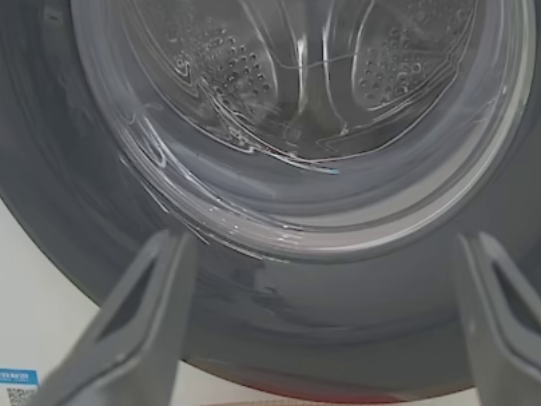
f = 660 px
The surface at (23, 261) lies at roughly 0.55 m from the camera.
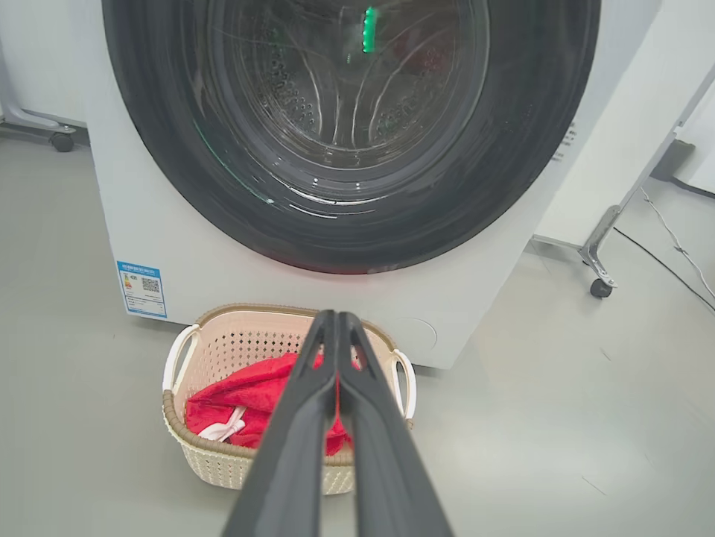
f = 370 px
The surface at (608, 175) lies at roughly 1.04 m from the camera.
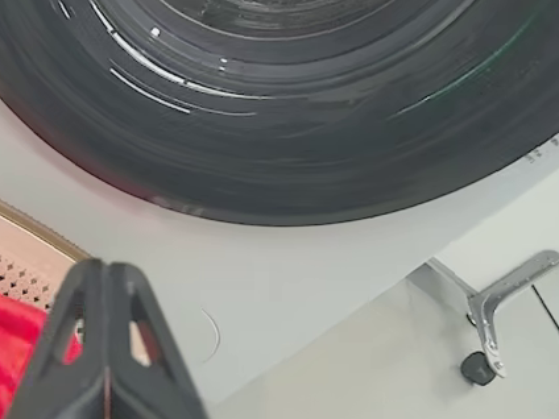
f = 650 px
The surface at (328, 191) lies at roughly 0.48 m from the camera.
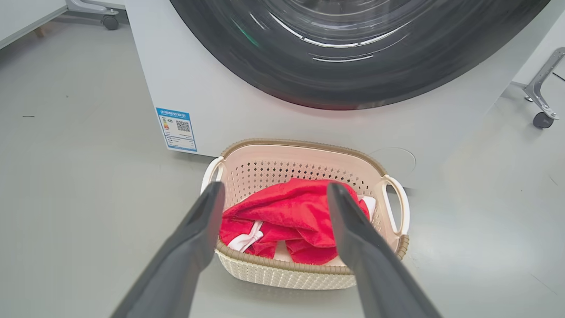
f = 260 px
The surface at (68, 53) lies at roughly 0.88 m from the camera.
